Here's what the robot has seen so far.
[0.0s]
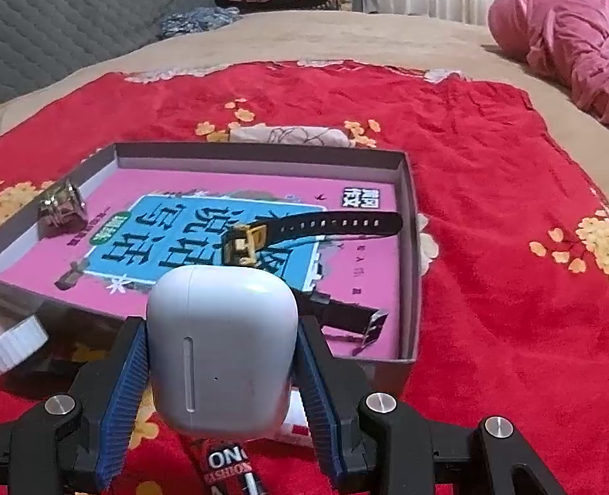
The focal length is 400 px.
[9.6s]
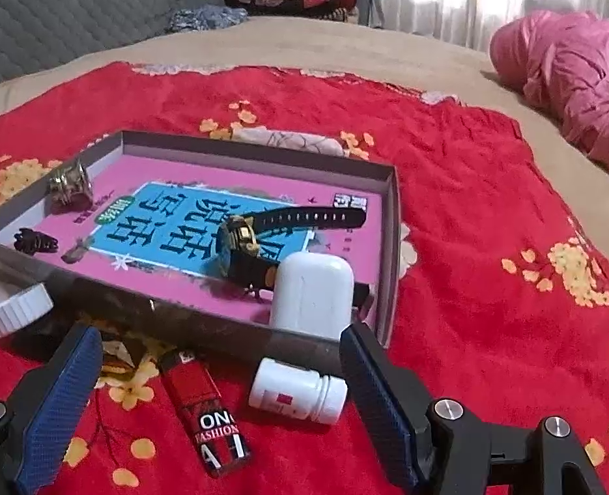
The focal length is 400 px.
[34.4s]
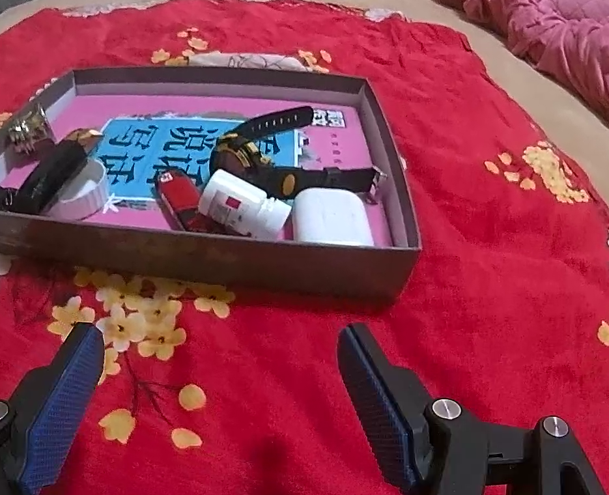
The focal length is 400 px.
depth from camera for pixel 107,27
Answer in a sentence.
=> Looking through the camera, pixel 107,27 is about 509 millimetres away.
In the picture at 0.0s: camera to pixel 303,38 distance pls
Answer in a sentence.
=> In camera coordinates, pixel 303,38 has a depth of 1016 millimetres.
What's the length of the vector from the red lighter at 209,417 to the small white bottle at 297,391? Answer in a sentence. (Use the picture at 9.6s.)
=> The vector from the red lighter at 209,417 to the small white bottle at 297,391 has a length of 46 millimetres.
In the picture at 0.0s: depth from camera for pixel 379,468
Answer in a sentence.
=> Looking through the camera, pixel 379,468 is about 67 millimetres away.
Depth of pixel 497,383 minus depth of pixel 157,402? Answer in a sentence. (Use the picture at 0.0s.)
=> Subtracting the depth of pixel 157,402 from that of pixel 497,383 gives 83 millimetres.
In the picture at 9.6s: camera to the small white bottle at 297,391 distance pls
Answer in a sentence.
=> The z-distance from the camera to the small white bottle at 297,391 is 188 millimetres.
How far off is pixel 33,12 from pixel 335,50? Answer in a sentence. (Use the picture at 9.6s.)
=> The 3D distance between pixel 335,50 and pixel 33,12 comes to 832 millimetres.
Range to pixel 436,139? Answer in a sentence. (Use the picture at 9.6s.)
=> The depth of pixel 436,139 is 520 millimetres.
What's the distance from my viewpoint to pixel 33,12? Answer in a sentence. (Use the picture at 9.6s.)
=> By my estimate, pixel 33,12 is 706 millimetres from the camera.
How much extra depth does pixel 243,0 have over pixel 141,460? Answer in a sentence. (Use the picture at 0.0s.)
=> The range offset of pixel 243,0 beyond pixel 141,460 is 1504 millimetres.
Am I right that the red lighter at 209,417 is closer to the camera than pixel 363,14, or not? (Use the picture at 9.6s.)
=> Yes
